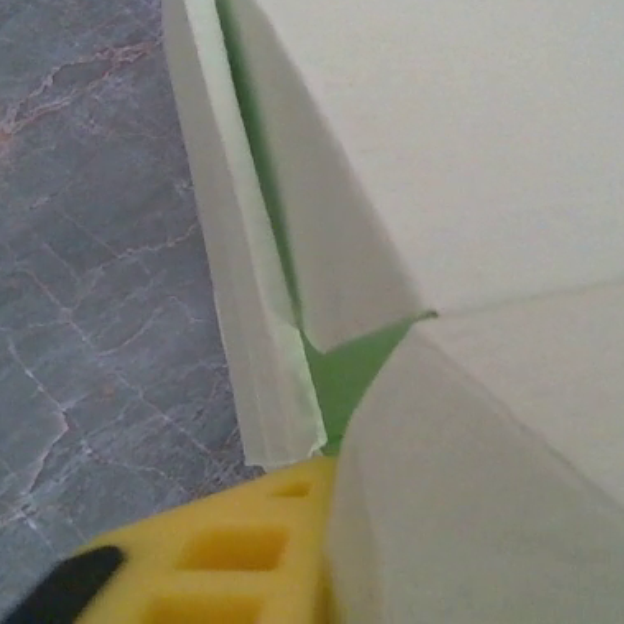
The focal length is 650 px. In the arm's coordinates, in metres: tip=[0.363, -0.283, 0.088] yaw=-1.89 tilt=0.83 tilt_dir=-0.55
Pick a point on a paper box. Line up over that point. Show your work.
Paper box: at (545, 186)
Going straight down, the gripper lands at: (314, 468)
Error right in the image ≈ 0.017 m
Error up in the image ≈ 0.035 m
Image right, in the arm's axes = (cos(yaw), sin(yaw)) = (cos(-1.89), sin(-1.89)) = (-0.314, -0.949)
Image up, in the arm's axes = (-sin(yaw), cos(yaw)) = (0.949, -0.314)
Move = error right × image right + error up × image up = 0.017 × (-0.314, -0.949) + 0.035 × (0.949, -0.314) = (0.028, -0.027) m
Target = tip + move = (0.363, -0.283) + (0.028, -0.027) = (0.391, -0.310) m
Distance to move = √(0.028² + (-0.027)²) = 0.039 m
Lined up before moving (within 0.02 m)? 0.039 ≥ 0.02, so no
